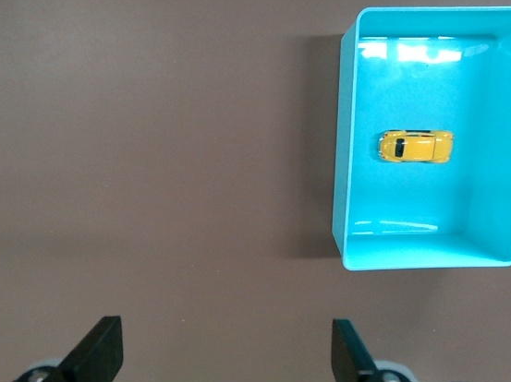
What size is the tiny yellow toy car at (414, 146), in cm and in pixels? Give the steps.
Real size ≈ 10.0 cm
Edge pixels: (380, 146), (452, 146)
Size in pixels = 452 − 380 = 72 px
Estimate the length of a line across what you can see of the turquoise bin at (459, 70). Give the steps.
Real size ≈ 32.0 cm
Edge pixels: (439, 7), (439, 267)
Size in pixels = 267 − 7 = 260 px
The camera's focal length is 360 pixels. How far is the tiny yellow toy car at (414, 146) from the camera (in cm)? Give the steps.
Distance = focal length × real size ÷ size in pixels = 360 × 10.0 ÷ 72 = 50.0 cm
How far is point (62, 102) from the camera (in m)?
0.505
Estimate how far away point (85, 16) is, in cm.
47.8
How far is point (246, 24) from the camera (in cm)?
48.6
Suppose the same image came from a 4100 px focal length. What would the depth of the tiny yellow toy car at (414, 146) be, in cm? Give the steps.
Distance = focal length × real size ÷ size in pixels = 4100 × 10.0 ÷ 72 = 569.4 cm
